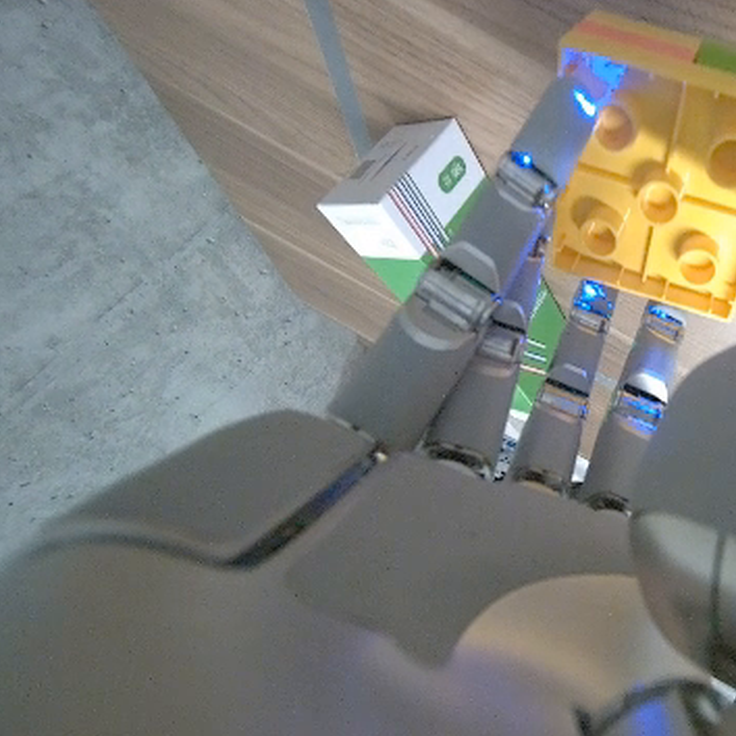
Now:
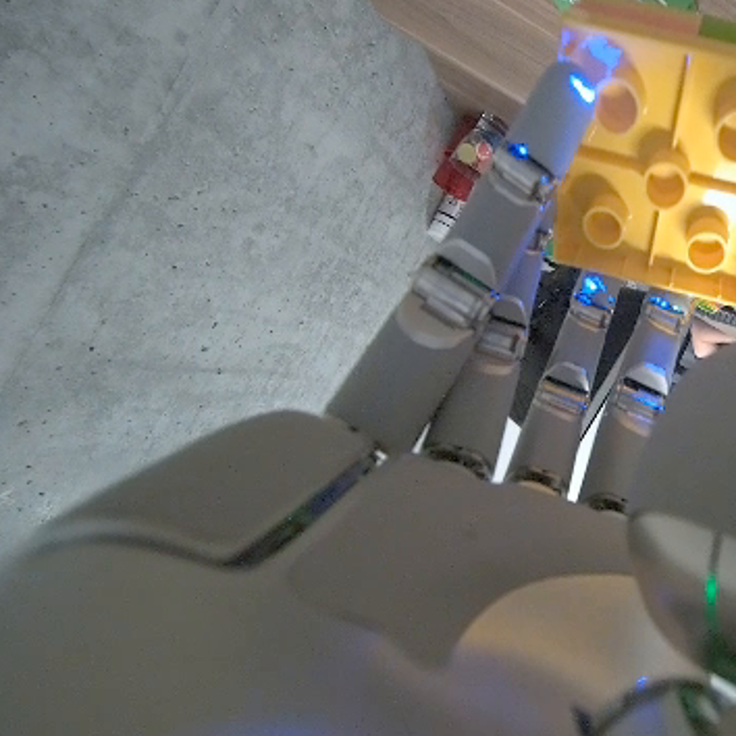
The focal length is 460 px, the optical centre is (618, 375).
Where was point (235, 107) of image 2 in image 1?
[104, 393]
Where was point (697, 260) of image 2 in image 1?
moved
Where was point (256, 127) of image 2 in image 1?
[127, 408]
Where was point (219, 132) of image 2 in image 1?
[74, 419]
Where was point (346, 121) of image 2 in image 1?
[244, 387]
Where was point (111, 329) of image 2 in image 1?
out of view
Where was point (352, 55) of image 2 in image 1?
[263, 331]
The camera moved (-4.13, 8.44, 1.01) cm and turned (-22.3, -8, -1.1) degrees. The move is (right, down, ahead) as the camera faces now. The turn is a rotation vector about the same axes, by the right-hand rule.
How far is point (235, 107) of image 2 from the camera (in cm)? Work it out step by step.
In image 1: (104, 393)
Lens distortion: small, but non-square pixels can throw off triangulation
Depth ≈ 50.5 cm
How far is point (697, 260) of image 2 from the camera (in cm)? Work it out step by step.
In image 1: it moved, so can't triangulate
Depth ≈ 14.0 cm
